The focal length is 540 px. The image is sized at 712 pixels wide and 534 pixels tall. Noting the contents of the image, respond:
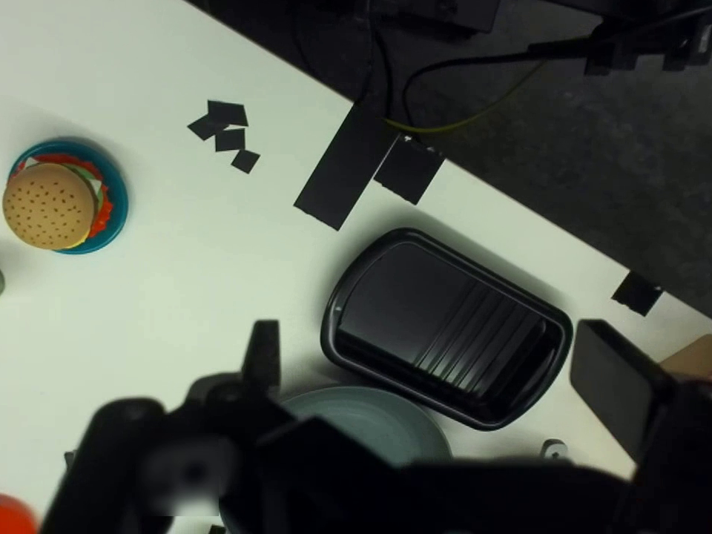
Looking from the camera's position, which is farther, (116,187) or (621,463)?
(621,463)

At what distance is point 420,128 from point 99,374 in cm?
94.0

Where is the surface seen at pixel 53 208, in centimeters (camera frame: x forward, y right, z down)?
(40.2, -23.2, -4.5)

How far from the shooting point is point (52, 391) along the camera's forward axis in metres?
0.521

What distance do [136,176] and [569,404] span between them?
515mm

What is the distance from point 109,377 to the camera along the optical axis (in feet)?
1.730

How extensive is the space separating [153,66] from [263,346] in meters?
0.388

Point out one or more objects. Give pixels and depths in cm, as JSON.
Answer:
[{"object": "white table", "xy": [176, 297], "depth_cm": 51.3}, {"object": "black grill pan", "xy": [413, 311], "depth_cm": 55.1}]

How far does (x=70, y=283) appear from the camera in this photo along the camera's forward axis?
48.9cm

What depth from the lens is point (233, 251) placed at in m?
0.509

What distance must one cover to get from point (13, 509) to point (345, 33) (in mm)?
1051

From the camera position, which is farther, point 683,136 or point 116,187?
point 683,136

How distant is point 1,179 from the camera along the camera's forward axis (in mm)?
450

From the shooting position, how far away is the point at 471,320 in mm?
563

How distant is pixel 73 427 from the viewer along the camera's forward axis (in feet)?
1.764

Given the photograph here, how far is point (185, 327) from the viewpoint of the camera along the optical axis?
1.720ft

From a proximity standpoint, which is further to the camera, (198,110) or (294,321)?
(294,321)

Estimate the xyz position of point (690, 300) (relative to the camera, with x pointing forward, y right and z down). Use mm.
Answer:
(1505, 879, 87)
